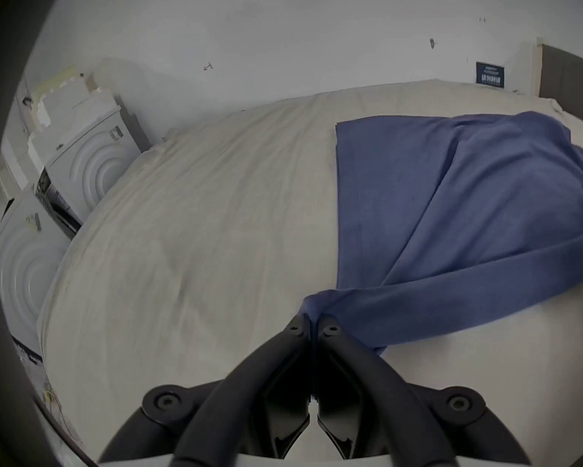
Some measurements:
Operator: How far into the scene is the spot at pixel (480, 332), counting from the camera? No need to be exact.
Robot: roughly 11 centimeters
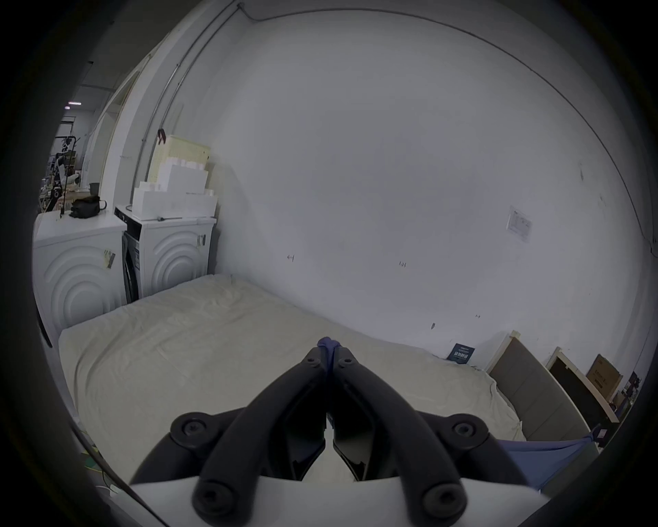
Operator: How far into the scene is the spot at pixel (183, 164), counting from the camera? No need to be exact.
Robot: roughly 79 centimeters
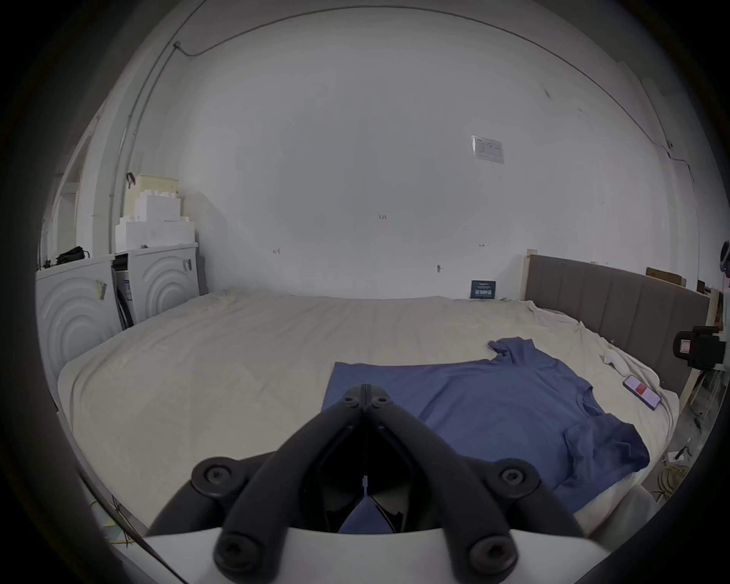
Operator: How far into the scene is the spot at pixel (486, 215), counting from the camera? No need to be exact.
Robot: roughly 111 centimeters
